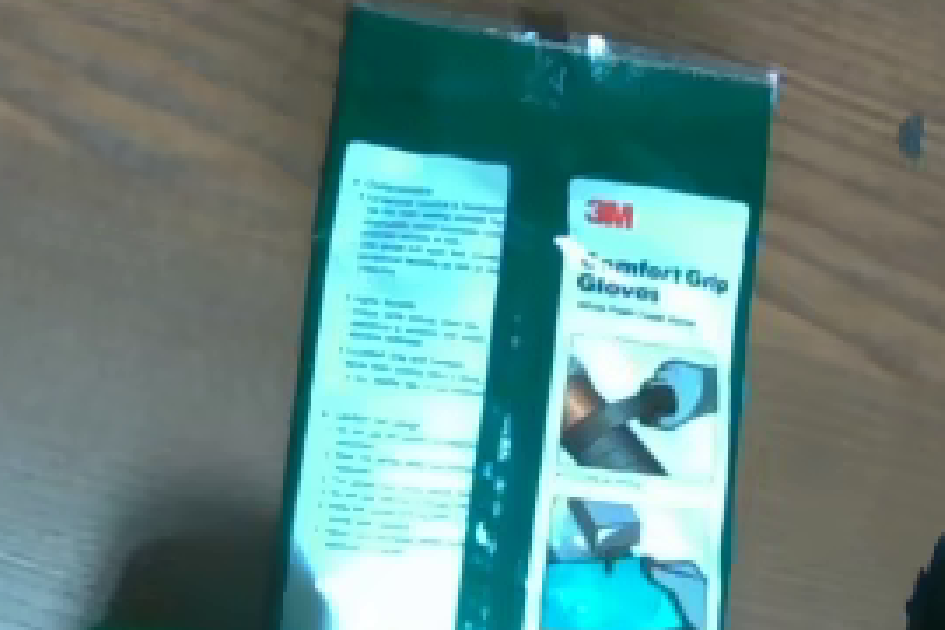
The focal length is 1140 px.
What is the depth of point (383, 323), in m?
0.337
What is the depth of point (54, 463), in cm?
31.9
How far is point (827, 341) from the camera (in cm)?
36.8
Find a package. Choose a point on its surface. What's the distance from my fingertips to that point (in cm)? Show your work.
Where the fingertips would meet: pixel (392, 588), depth ≈ 9.5 cm
Package: pixel (547, 166), depth ≈ 35.2 cm
Forward = object depth − fingertip depth = 35.2 − 9.5 = 25.7 cm
Right of the fingertips ≈ 4.5 cm
Down from the fingertips ≈ -4.0 cm
Straight-line distance = √(forward² + right² + down²) = √(25.7² + 4.5² + (-4.0)²) = 26.4 cm
